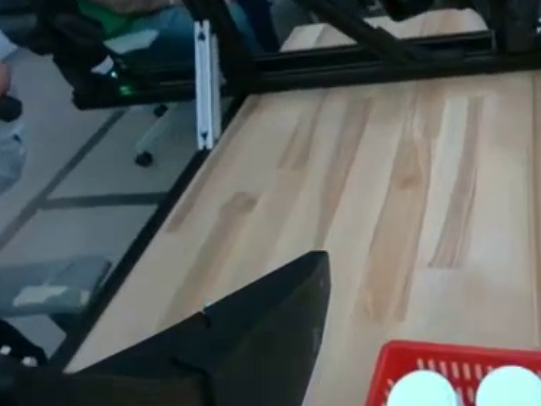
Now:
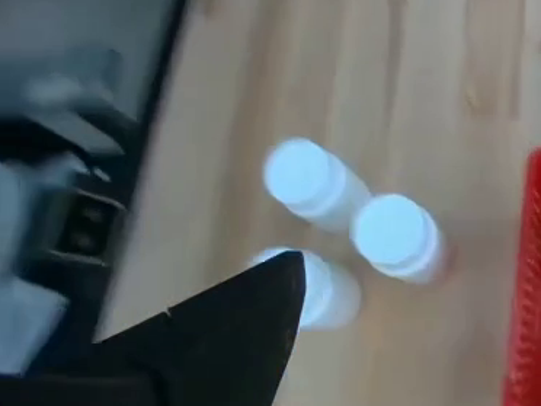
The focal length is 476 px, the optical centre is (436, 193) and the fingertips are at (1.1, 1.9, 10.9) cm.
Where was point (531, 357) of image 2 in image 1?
out of view
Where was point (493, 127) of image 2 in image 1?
[382, 326]
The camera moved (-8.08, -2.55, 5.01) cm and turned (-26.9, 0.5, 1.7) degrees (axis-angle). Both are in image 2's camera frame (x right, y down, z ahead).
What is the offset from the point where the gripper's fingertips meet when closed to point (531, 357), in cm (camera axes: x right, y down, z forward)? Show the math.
In image 1: out of view, so can't triangulate
Depth by eye: about 24.4 cm
Right of the camera = (x - centre x) * depth / focal length = (531 - 436) * 24.4 / 476 = 4.9 cm
Down from the camera = (y - centre y) * depth / focal length = (357 - 193) * 24.4 / 476 = 8.4 cm
From the fingertips = (right, down, depth) - fingertips = (4.9, 8.4, 24.4) - (1.1, 1.9, 10.9) = (3.8, 6.5, 13.5) cm
Between the fingers? no
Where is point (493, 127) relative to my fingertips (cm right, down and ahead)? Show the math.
In image 1: (382, 326)
Lens distortion: small
With the camera's turn undone = (382, 326) rotated by (26.9, -0.5, -1.7) degrees = (379, 100)
Disparity in x = 379 - 493 = -114 px
Pixels from centre = 379 - 436 = -57 px
Depth = (focal length * move right - pixels from centre * move ahead) / disparity = (476 * (-8.08) - (-57) * 5.01) / (-114) = (-3846.08 - (-285.57)) / (-114) = -3560.51 / (-114) = 31.2 cm
Right of the camera = (x - centre x) * depth / focal length = (493 - 436) * 31.2 / 476 = 3.7 cm
Down from the camera = (y - centre y) * depth / focal length = (127 - 193) * 31.2 / 476 = -4.3 cm
From the fingertips = (right, down, depth) - fingertips = (3.7, -4.3, 31.2) - (1.1, 1.9, 10.9) = (2.6, -6.2, 20.3) cm
Between the fingers? no
